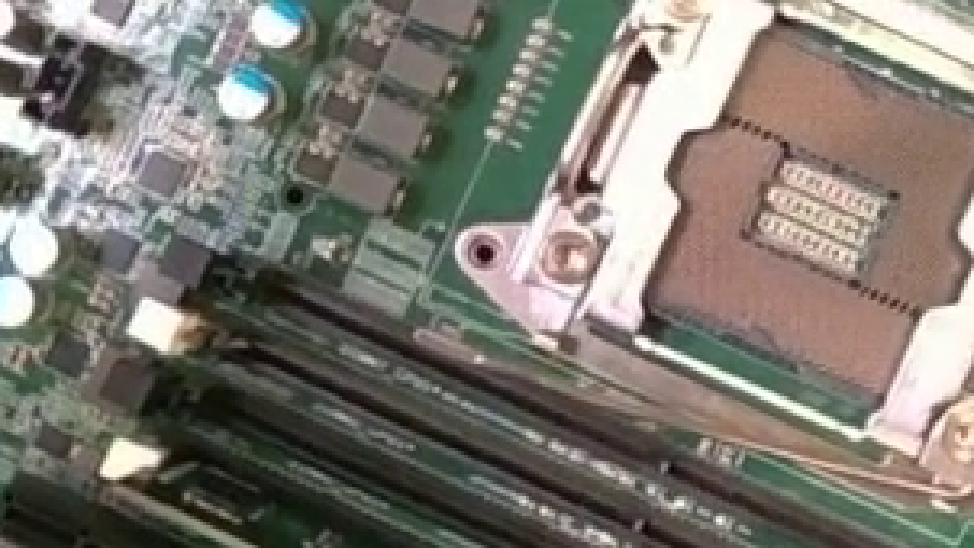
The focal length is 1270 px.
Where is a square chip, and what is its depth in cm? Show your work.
Location: (814, 246)
Endpoints: (681, 155), (967, 264)
Size in pixels = sqrt((967 - 681)^2 + (264 - 155)^2) = 306 px
Real size ≈ 5.0 cm
Distance = focal length * real size / size in pixels = 1270 * 5.0 / 306 = 20.8 cm
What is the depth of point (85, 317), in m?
0.211
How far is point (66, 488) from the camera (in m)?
0.209
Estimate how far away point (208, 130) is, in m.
0.212
